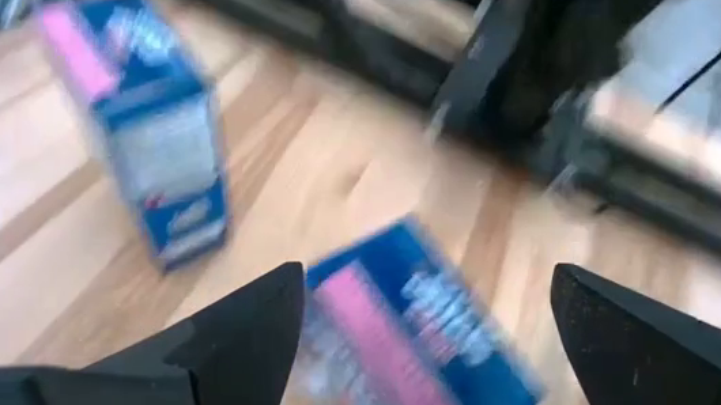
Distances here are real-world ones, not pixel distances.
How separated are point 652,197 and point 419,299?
313 millimetres

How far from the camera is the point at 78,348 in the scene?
221 millimetres

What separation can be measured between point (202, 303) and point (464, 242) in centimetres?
17.1

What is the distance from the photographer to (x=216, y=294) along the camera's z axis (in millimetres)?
249

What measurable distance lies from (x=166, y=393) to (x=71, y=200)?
0.258 metres

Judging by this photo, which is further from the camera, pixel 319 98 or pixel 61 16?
pixel 319 98

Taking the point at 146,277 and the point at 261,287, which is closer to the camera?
the point at 261,287

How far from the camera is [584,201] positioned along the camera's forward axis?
0.348 metres

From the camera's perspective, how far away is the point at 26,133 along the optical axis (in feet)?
0.935

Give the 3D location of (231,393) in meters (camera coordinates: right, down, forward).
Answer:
(-0.020, 0.030, 0.069)

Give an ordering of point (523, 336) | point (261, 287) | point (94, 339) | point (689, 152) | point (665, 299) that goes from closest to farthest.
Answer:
point (261, 287)
point (94, 339)
point (523, 336)
point (665, 299)
point (689, 152)

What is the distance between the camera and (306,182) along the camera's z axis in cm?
30.5

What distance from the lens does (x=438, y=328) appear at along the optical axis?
0.418 ft

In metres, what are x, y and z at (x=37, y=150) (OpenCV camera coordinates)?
(-0.198, -0.032, 0.280)

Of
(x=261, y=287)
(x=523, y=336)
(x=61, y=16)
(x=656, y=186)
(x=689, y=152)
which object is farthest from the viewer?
(x=689, y=152)

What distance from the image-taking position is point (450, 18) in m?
0.451

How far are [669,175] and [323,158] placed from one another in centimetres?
30.1

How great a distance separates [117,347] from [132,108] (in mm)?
130

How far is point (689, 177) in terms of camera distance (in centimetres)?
36.8

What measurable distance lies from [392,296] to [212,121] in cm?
10.7

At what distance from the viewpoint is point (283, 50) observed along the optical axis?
381 millimetres

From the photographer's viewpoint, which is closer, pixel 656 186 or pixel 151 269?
pixel 151 269

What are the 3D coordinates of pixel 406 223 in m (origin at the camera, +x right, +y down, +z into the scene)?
(0.016, 0.007, 0.151)
